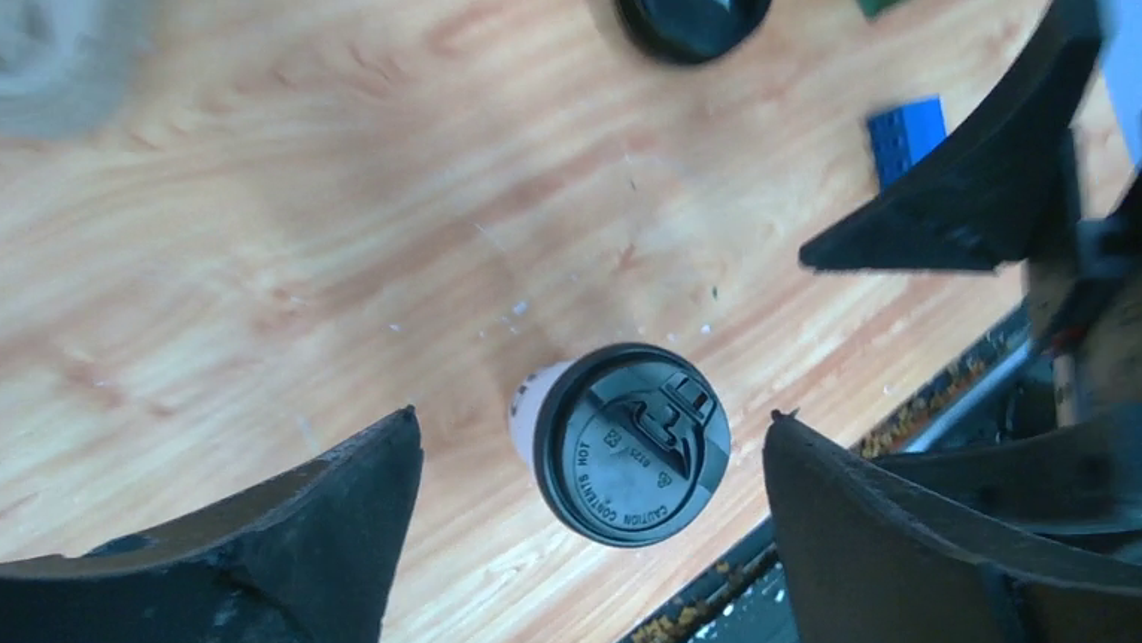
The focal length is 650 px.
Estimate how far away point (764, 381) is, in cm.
44.1
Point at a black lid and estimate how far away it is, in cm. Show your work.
Pixel: (631, 436)
Edges: (585, 534), (675, 355)
Span in pixels = sqrt((675 - 585)**2 + (534 - 355)**2) = 200 px
Physical span ~ 8.5 cm
Depth = focal length * physical span / span in pixels = 650 * 8.5 / 200 = 27.6 cm
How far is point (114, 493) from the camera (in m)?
0.300
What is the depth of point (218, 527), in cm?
8.1
